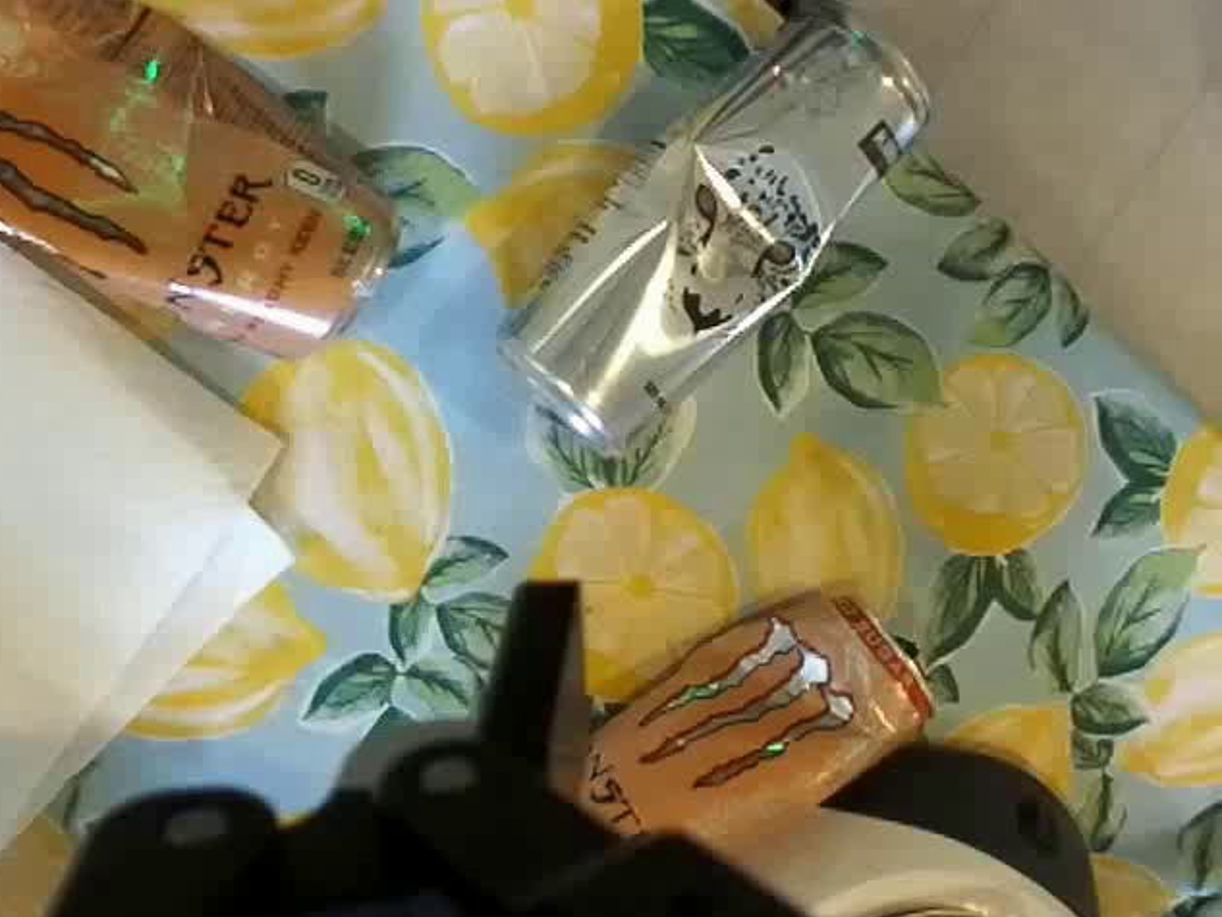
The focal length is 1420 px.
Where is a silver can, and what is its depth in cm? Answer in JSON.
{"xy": [684, 261], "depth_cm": 43.1}
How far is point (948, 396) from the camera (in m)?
0.513
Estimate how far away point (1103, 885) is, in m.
0.560
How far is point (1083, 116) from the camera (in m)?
1.294
